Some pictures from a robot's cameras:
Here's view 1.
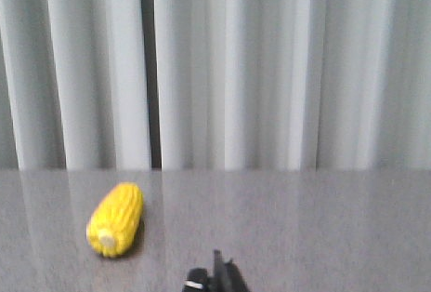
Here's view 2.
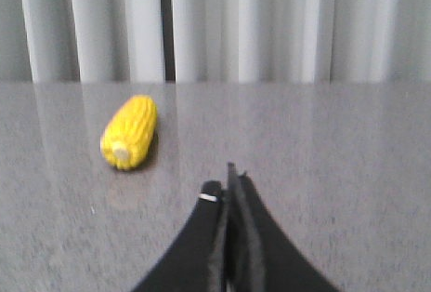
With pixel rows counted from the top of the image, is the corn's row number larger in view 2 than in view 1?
no
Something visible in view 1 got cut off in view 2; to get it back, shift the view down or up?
up
